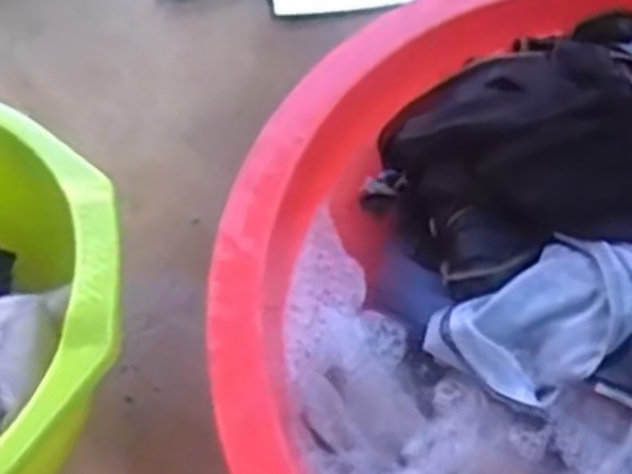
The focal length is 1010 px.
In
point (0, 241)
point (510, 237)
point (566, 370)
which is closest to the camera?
point (566, 370)

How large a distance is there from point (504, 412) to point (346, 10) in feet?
1.82

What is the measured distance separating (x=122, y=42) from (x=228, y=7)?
4.77 inches

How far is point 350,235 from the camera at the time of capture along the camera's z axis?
831mm

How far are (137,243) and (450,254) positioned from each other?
310 millimetres

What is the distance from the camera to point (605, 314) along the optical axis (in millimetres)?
685

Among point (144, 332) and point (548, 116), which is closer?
point (548, 116)

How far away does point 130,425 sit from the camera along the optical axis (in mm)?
842

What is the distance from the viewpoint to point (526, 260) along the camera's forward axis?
0.75 metres

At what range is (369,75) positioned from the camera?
31.68 inches

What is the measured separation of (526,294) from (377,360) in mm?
118

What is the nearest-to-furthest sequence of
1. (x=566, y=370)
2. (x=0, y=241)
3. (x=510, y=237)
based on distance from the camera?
(x=566, y=370) → (x=510, y=237) → (x=0, y=241)

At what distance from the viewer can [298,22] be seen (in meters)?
1.09

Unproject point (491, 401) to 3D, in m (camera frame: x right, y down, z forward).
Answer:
(0.125, 0.117, 0.715)

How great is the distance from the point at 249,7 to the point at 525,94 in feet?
1.41

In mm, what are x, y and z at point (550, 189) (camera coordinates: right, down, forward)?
(171, -35, 734)

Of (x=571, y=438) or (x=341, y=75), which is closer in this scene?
(x=571, y=438)

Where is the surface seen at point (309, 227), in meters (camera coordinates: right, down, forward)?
(-0.005, -0.008, 0.802)

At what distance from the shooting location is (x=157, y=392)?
85.8 cm

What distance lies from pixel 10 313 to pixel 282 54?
1.472ft

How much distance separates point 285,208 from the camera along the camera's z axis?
0.75m

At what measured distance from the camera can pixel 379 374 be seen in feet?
2.39
